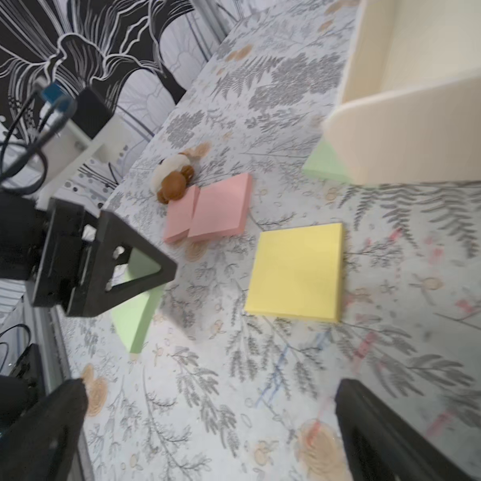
Operator: Measured only along the gripper's pointing direction, how far away from the fingertips is the plush toy located at 172,174?
Robot: 13.3 inches.
Operator: left or right to line up w/ the plush toy located at 172,174?
Robot: Left.
